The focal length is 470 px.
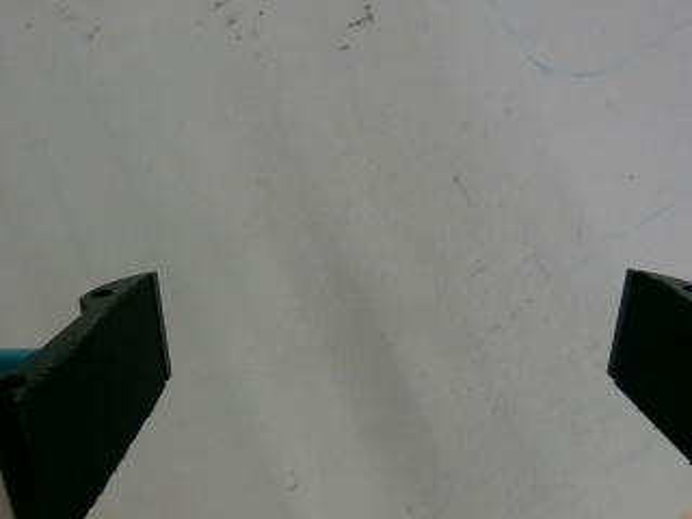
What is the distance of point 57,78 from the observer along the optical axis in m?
0.23

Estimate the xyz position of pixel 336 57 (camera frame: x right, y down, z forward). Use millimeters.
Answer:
(-5, -100, 231)

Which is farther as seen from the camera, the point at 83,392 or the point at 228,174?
the point at 228,174

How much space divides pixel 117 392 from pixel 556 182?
0.22m

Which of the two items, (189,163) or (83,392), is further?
(189,163)

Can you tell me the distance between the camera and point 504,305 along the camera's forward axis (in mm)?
226

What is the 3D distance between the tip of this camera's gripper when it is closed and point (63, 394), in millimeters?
67

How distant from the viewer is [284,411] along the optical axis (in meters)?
0.22

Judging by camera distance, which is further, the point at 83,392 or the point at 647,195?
the point at 647,195

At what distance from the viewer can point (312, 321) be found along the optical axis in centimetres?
22.3

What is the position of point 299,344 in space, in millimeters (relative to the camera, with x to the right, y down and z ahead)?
(-22, 40, 222)

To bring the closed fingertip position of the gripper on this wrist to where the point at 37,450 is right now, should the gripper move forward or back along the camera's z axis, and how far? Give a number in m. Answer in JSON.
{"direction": "back", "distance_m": 0.053}

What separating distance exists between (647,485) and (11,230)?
0.33 metres

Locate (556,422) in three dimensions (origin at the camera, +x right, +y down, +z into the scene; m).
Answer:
(0.100, 0.077, 0.223)

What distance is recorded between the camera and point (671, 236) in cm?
23.2

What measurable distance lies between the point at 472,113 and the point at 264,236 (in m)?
0.12

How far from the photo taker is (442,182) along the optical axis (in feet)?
0.75

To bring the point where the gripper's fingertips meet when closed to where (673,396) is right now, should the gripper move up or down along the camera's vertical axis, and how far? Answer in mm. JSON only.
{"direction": "down", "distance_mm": 17}

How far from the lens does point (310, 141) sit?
0.748 feet

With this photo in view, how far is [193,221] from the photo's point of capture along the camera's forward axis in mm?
224

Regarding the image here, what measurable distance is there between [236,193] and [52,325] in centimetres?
10.7

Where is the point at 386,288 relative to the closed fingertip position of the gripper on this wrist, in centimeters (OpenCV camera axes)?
(1.2, 0.7, 11.2)

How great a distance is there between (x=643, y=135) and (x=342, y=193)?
0.15 metres

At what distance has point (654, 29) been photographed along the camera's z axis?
0.24 m
